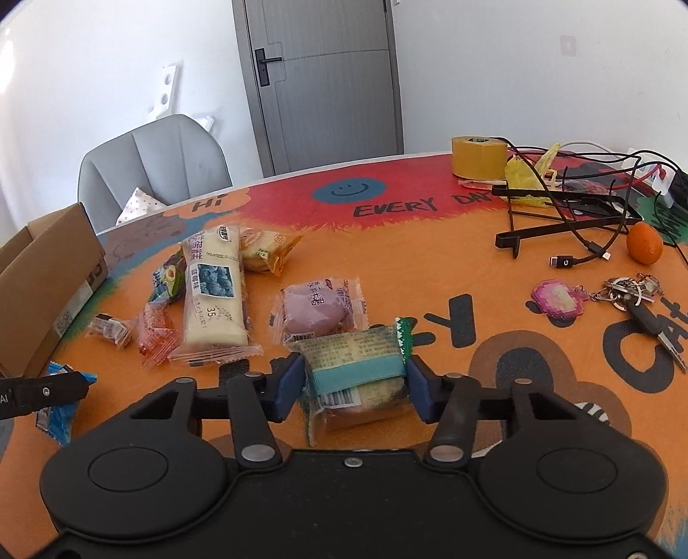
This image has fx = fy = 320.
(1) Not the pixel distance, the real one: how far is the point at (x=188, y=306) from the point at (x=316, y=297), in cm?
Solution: 8.6 cm.
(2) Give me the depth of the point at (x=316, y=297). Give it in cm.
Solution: 19.0 cm.
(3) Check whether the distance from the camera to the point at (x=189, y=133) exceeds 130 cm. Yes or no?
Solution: No.
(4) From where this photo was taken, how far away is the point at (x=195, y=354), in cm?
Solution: 17.9 cm.
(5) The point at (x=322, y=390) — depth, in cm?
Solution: 12.1 cm.
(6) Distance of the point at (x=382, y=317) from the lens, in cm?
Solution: 21.0 cm.
